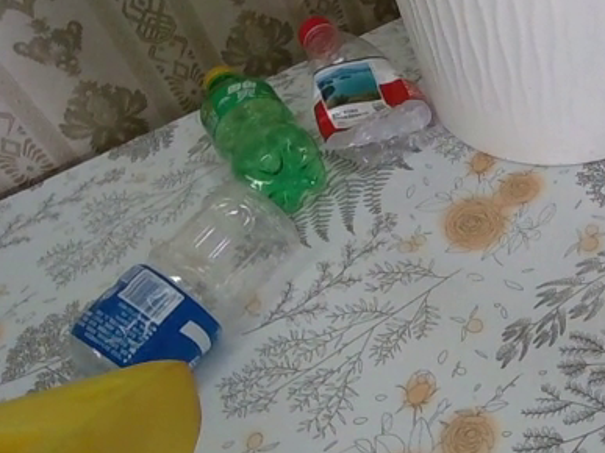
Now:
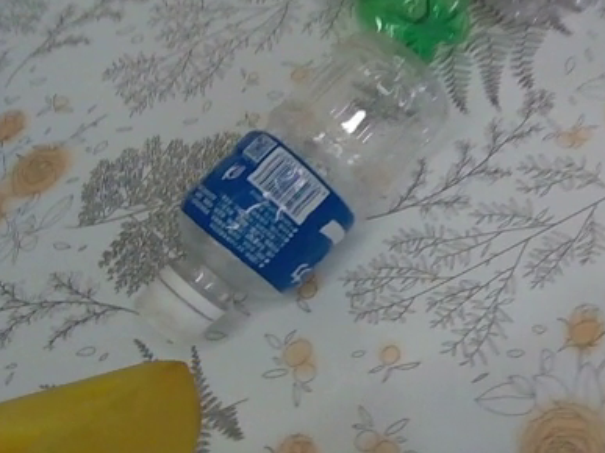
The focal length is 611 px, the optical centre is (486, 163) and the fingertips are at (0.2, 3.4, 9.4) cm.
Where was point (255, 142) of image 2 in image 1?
[131, 271]
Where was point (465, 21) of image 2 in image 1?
[320, 170]
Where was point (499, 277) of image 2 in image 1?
[348, 361]
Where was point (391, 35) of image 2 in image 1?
[260, 189]
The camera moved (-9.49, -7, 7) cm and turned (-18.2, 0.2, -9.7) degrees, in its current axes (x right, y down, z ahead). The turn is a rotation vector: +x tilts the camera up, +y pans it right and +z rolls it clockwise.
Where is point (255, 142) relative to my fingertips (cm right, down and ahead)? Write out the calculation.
Match in image 1: (131, 271)
Lens distortion: small
With the camera's turn undone = (131, 271) rotated by (18.2, -0.2, 9.7) degrees = (128, 14)
Shift in y = 14 - 142 = -128 px
Pixels from centre = 14 - 163 = -149 px
Depth = (focal length × move down - pixels from centre × move ahead) / shift = (611 × (-7) - (-149) × 7) / (-128) = (-4277 - (-1043)) / (-128) = -3234 / (-128) = 25.3 cm
Right of the camera = (x - centre x) × depth / focal length = (255 - 486) × 25.3 / 611 = -9.6 cm
Down from the camera = (y - centre y) × depth / focal length = (142 - 163) × 25.3 / 611 = -0.9 cm
From the fingertips = (right, down, depth) - fingertips = (-9.6, -0.9, 25.3) - (0.2, 3.4, 9.4) = (-9.8, -4.3, 15.9) cm
Between the fingers? no
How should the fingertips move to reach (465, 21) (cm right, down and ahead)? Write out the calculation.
Match in image 1: (320, 170)
Lens distortion: small
With the camera's turn undone = (320, 170) rotated by (18.2, -0.2, 9.7) degrees = (327, -60)
Shift in x = 327 - 465 = -138 px
Pixels from centre = 327 - 486 = -159 px
Depth = (focal length × move right - pixels from centre × move ahead) / shift = (611 × (-9.49) - (-159) × 7) / (-138) = (-5798.39 - (-1113)) / (-138) = -4685.39 / (-138) = 34.0 cm
Right of the camera = (x - centre x) × depth / focal length = (465 - 486) × 34.0 / 611 = -1.2 cm
Down from the camera = (y - centre y) × depth / focal length = (21 - 163) × 34.0 / 611 = -7.9 cm
From the fingertips = (right, down, depth) - fingertips = (-1.2, -7.9, 34.0) - (0.2, 3.4, 9.4) = (-1.4, -11.3, 24.6) cm
Between the fingers? no
